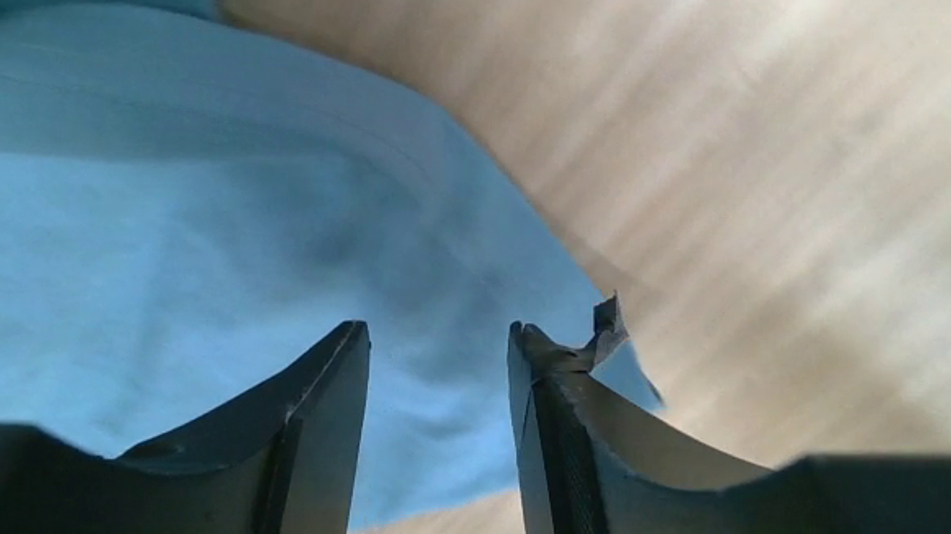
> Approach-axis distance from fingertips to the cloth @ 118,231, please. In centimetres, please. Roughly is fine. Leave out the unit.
3
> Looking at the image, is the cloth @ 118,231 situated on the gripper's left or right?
left
